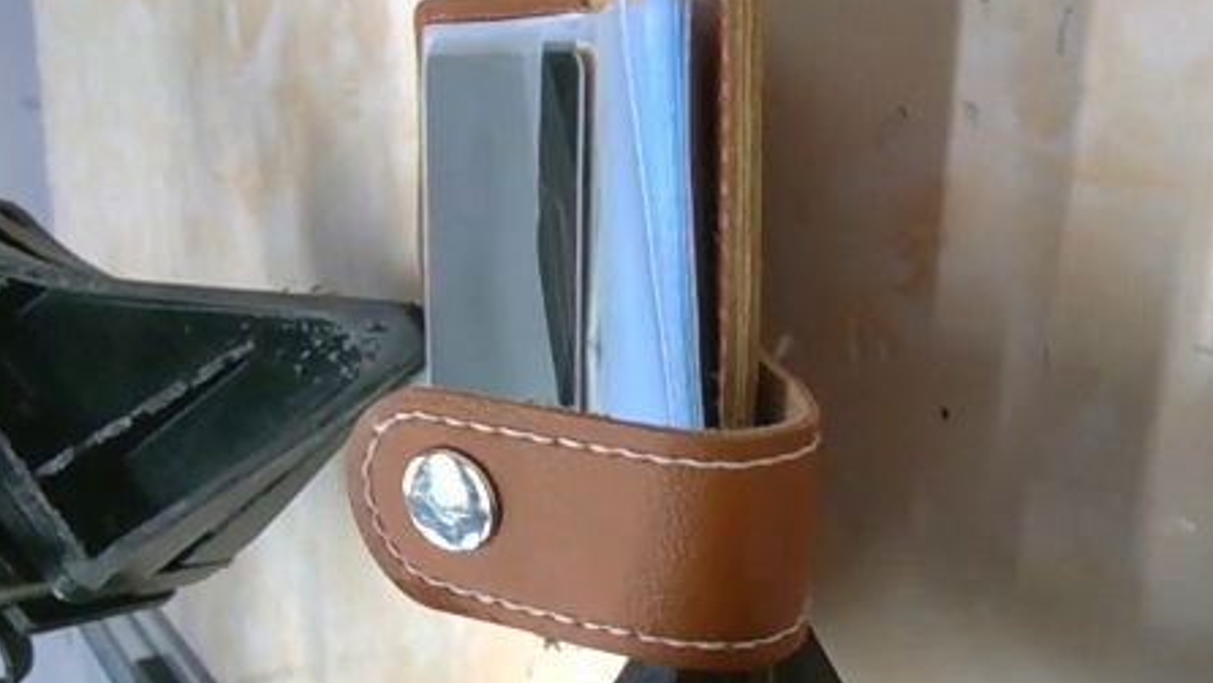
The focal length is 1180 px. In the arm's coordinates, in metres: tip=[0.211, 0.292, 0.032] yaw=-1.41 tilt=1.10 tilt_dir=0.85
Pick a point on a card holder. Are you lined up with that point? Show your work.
Card holder: pixel (583, 504)
Spot straight below the gripper: (862, 595)
Error right in the picture ≈ 0.028 m (measured in the arm's xy plane; from this camera angle, the point appears left of the landing spot)
Error up in the picture ≈ 0.022 m
Picture right, in the arm's axes = (cos(yaw), sin(yaw)) = (cos(-1.41), sin(-1.41)) = (0.160, -0.987)
Picture up, in the arm's axes = (-sin(yaw), cos(yaw)) = (0.987, 0.160)
Move = error right × picture right + error up × picture up = 0.028 × (0.160, -0.987) + 0.022 × (0.987, 0.160) = (0.026, -0.024) m
New position = tip + move = (0.211, 0.292) + (0.026, -0.024) = (0.237, 0.268) m
Distance to move = √(0.026² + (-0.024)²) = 0.035 m
Lined up (within 0.02 m)? 0.035 ≥ 0.02, so no
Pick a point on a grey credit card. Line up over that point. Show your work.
Grey credit card: pixel (504, 96)
Spot straight below the gripper: (862, 595)
Error right in the picture ≈ -0.014 m
Error up in the picture ≈ 0.063 m
Picture right, in the arm's axes = (cos(yaw), sin(yaw)) = (cos(-1.41), sin(-1.41)) = (0.160, -0.987)
Picture up, in the arm's axes = (-sin(yaw), cos(yaw)) = (0.987, 0.160)
Move = error right × picture right + error up × picture up = -0.014 × (0.160, -0.987) + 0.063 × (0.987, 0.160) = (0.060, 0.024) m
New position = tip + move = (0.211, 0.292) + (0.060, 0.024) = (0.271, 0.316) m
Distance to move = √(0.060² + 0.024²) = 0.065 m
Lined up already (within 0.02 m)? 0.065 ≥ 0.02, so no
